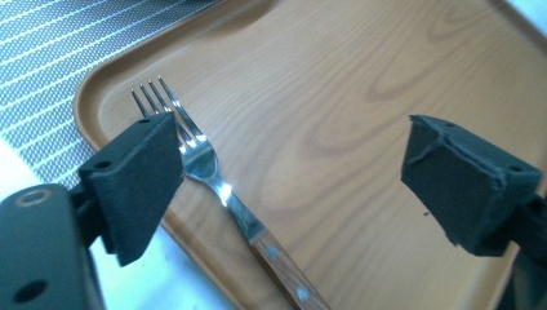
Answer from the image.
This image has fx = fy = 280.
Give the depth of point (16, 181) relative to the camera. 14.0 centimetres
Give the depth of point (109, 92) relative to the camera. 16.3 centimetres
Give the depth of point (87, 110) relative to the camera. 15.3 centimetres
Give the depth of point (178, 93) relative to the camera. 17.4 centimetres
Give the depth of point (508, 231) relative to the camera. 6.7 centimetres
